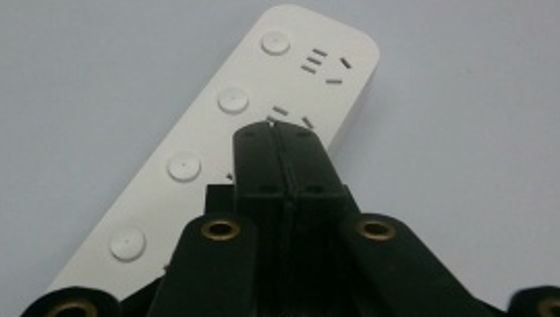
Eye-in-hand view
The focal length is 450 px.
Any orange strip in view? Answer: No.
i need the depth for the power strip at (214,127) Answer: 21.1 cm.
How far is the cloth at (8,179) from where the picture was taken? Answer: I don't see any cloth in this image.
